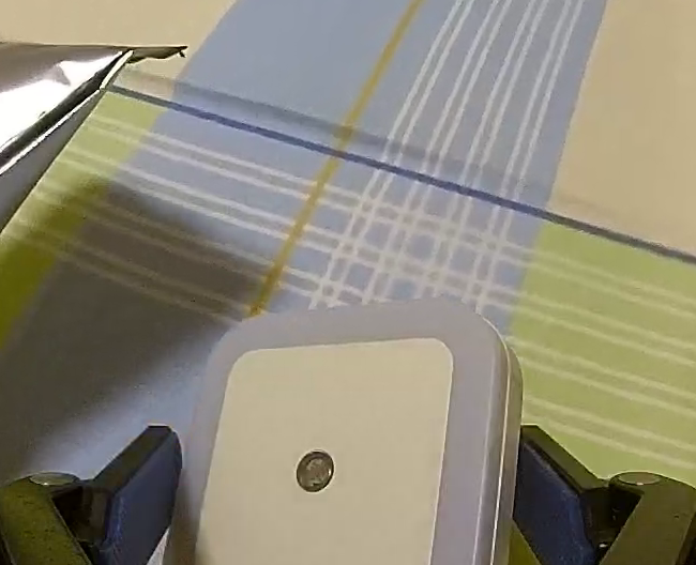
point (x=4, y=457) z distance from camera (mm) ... 216
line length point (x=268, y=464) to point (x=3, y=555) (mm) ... 53
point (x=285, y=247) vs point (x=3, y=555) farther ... point (x=285, y=247)
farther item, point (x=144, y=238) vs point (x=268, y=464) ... point (x=144, y=238)
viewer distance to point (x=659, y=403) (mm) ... 230
